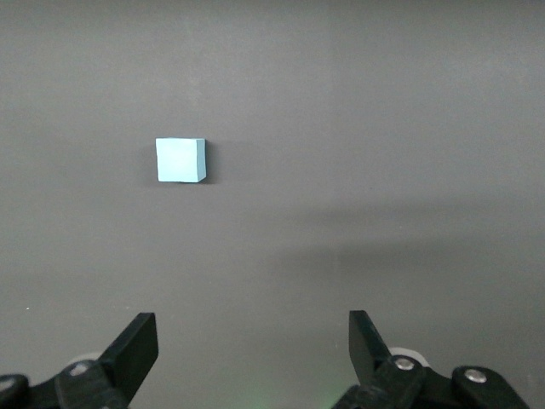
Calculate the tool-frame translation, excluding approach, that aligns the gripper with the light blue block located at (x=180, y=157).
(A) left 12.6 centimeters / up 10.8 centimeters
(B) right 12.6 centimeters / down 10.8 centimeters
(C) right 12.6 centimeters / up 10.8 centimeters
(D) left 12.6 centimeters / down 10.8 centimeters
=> A
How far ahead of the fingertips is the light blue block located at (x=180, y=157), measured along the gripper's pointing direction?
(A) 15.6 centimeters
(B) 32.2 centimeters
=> B
